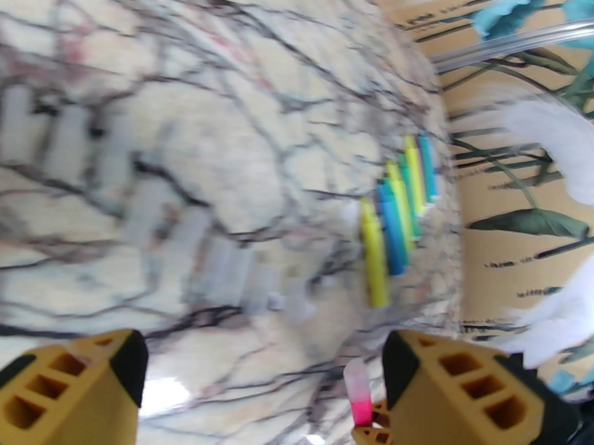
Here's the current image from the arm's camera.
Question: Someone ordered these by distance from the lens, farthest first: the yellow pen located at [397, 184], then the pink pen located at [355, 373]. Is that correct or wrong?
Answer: correct

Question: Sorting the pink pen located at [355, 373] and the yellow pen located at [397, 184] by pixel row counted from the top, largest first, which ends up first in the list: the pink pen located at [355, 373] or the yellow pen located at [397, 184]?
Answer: the pink pen

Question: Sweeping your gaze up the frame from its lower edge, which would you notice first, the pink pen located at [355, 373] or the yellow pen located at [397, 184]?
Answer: the pink pen

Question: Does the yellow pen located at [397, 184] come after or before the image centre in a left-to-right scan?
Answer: after

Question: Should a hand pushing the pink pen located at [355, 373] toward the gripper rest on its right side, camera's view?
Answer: yes

